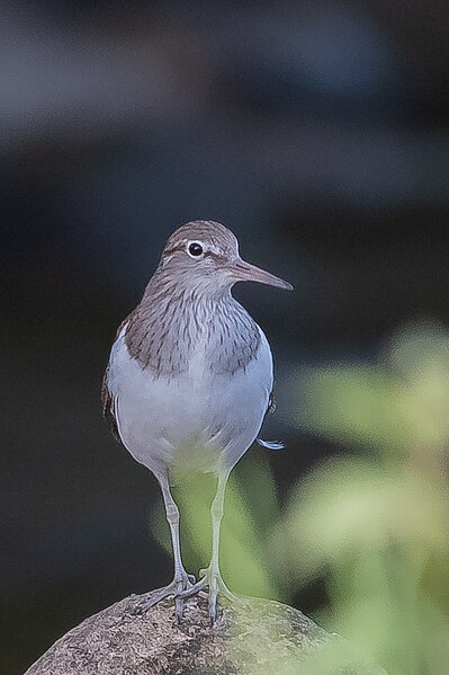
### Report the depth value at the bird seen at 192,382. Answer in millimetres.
593 millimetres

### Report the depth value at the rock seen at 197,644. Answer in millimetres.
615 millimetres

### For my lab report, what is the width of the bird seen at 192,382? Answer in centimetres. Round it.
7 centimetres

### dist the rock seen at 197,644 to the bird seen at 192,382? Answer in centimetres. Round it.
11 centimetres

